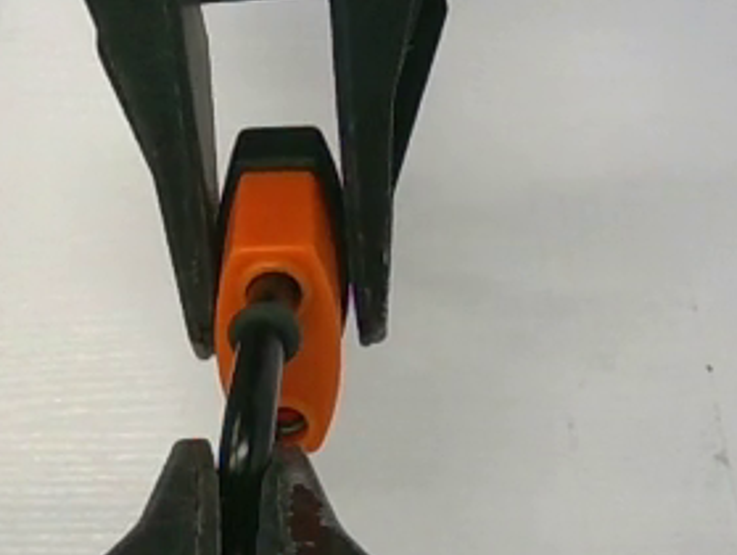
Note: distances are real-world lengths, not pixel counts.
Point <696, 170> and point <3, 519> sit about 26.0 centimetres from each other.
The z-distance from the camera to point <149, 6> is 16.2 centimetres.
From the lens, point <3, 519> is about 29.2 centimetres away.
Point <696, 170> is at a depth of 37.8 centimetres.
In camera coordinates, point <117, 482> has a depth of 30.2 centimetres.
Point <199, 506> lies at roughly 11.3 centimetres from the camera.
